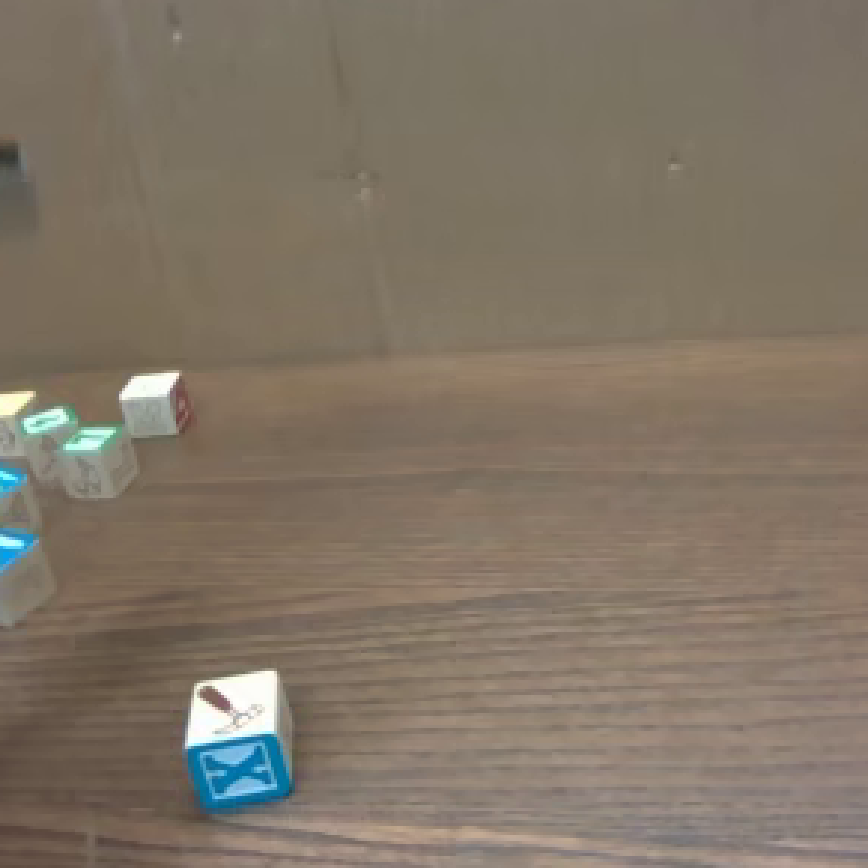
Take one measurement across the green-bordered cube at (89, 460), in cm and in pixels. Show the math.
True size ≈ 3.9 cm
Edges: (61, 460), (135, 460)
Apparent size = 135 - 61 = 74 px
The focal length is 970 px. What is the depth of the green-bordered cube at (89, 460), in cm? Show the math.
Distance from the camera = focal length · true size / apparent size = 970 · 3.9 / 74 = 51.1 cm
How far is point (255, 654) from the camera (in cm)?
39.4
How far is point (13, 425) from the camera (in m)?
0.559
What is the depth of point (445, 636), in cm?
39.0
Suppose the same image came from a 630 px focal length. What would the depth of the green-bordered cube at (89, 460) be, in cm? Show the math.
Distance from the camera = focal length · true size / apparent size = 630 · 3.9 / 74 = 33.2 cm
